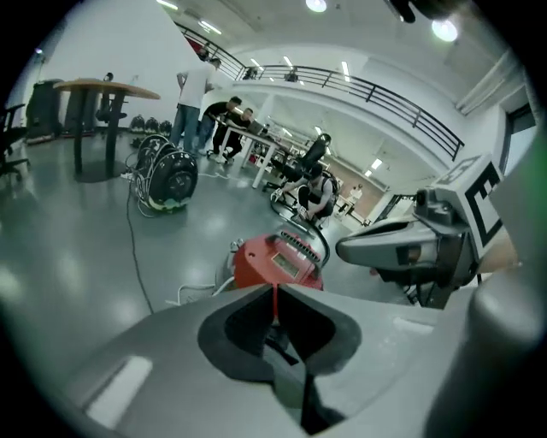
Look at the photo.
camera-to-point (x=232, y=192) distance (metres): 1.46
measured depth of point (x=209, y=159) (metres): 2.23
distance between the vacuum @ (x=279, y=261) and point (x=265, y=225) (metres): 0.94
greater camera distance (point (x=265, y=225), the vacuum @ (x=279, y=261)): point (x=265, y=225)
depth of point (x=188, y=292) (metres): 0.44
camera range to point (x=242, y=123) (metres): 2.14
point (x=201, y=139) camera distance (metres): 2.17
